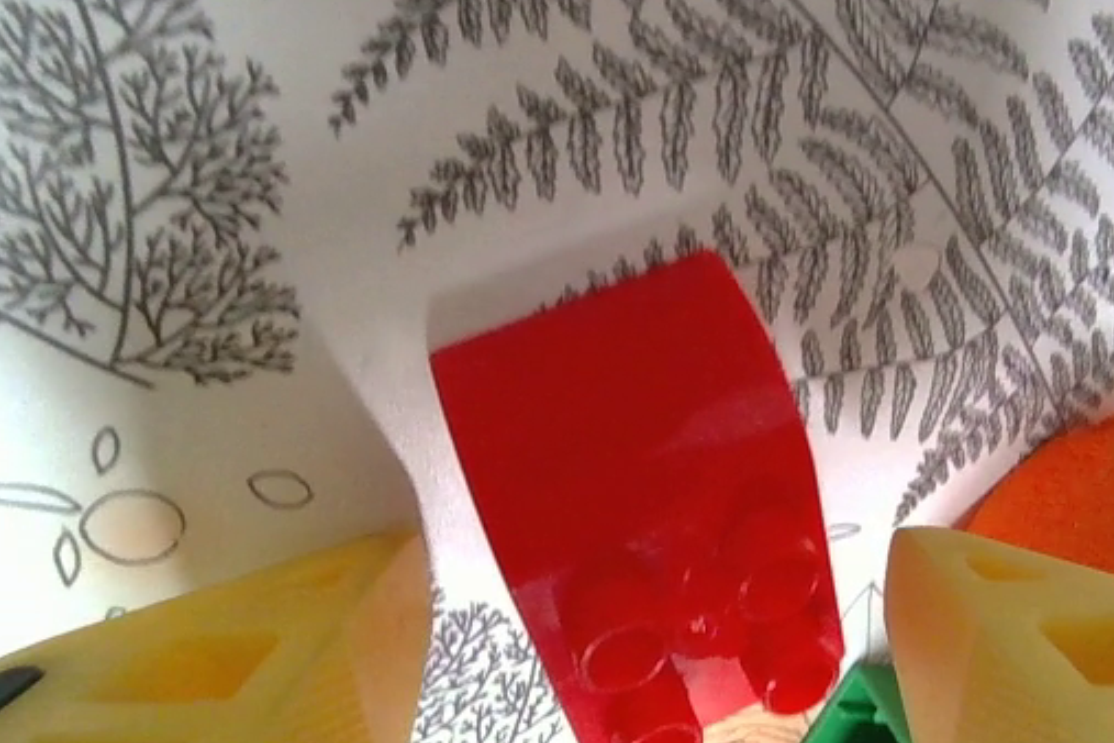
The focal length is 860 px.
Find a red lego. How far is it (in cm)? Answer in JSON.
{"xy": [625, 423], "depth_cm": 8.2}
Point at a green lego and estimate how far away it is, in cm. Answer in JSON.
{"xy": [860, 737], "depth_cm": 13.2}
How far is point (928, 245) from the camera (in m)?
0.10
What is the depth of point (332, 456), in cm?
8.7
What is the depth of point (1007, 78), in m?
0.10
